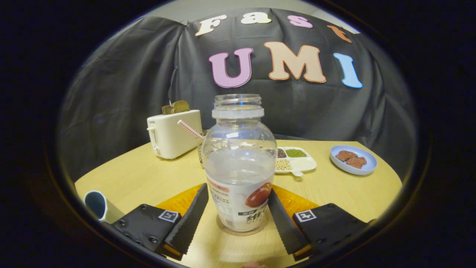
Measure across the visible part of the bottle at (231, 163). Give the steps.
True size ≈ 5.8 cm
Endpoints: (202, 163), (275, 163)
Apparent size = 275 - 202 = 73 px
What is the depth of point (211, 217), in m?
0.15
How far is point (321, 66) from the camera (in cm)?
44.0
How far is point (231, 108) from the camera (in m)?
0.08
